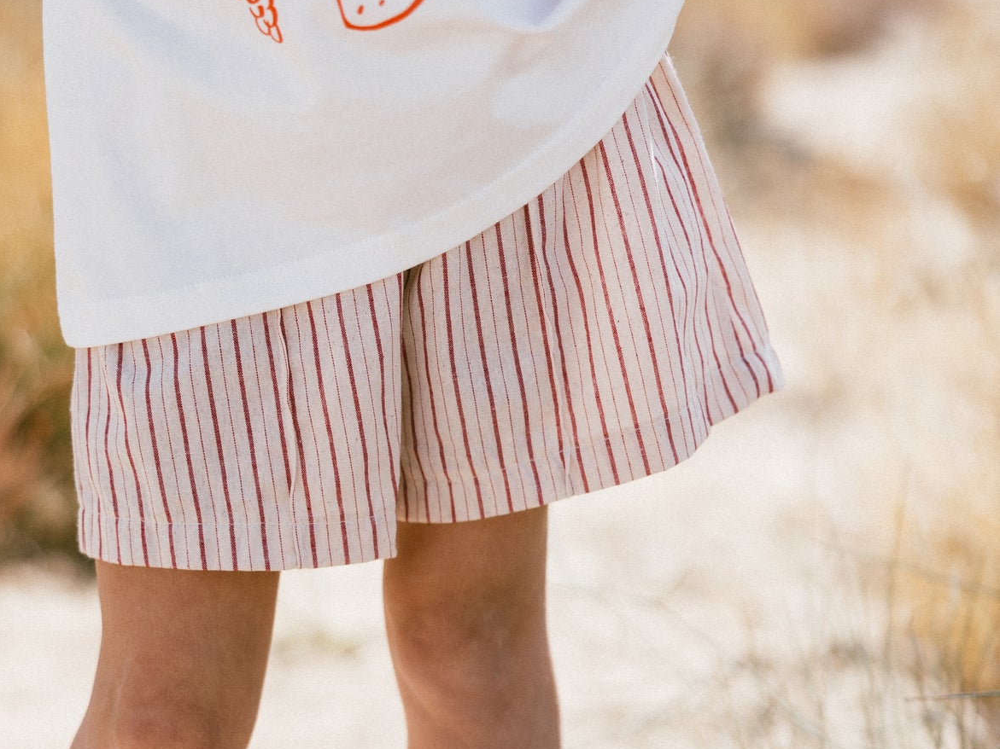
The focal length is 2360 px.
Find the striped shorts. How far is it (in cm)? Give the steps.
Position in the image: (441, 376)
Edges: (83, 516), (741, 263)
Size in the image = √((741 − 83)² + (516 − 263)²) = 705 px
Real size ≈ 36.1 cm
Depth = focal length × real size ÷ size in the image = 2360 × 36.1 ÷ 705 = 120.8 cm
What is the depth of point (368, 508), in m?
1.206
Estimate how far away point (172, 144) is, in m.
1.160
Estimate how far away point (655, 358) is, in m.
1.227
